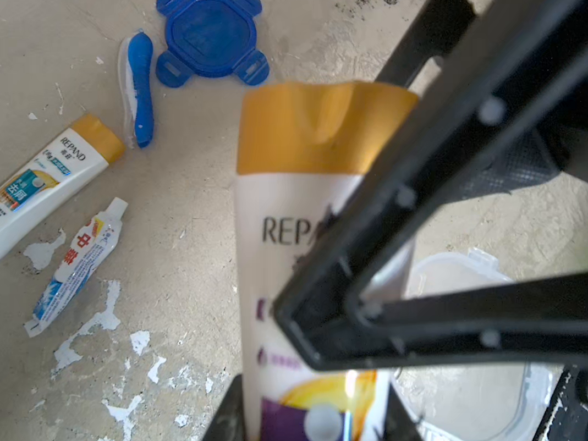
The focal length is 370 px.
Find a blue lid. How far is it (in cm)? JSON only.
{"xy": [210, 31], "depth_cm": 35.8}
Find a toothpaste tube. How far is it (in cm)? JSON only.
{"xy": [93, 242], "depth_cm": 27.9}
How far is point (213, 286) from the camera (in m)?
0.292
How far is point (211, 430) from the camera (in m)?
0.074
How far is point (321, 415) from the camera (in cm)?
7.1
